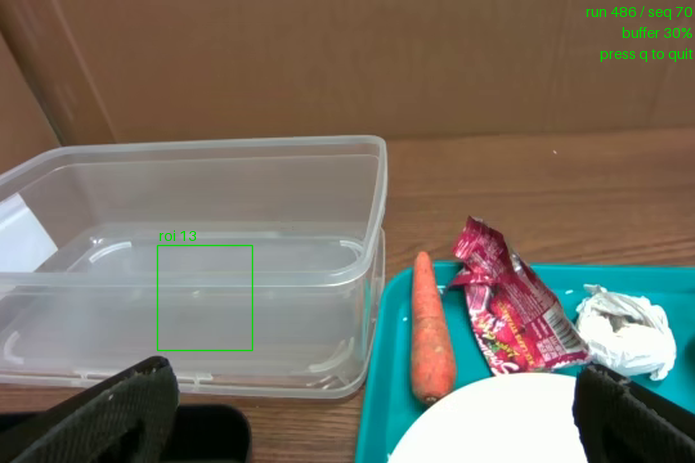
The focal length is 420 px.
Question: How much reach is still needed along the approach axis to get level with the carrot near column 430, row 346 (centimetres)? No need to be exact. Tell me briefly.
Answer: About 13 centimetres along the axis.

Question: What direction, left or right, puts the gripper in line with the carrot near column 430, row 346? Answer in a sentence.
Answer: That's right.

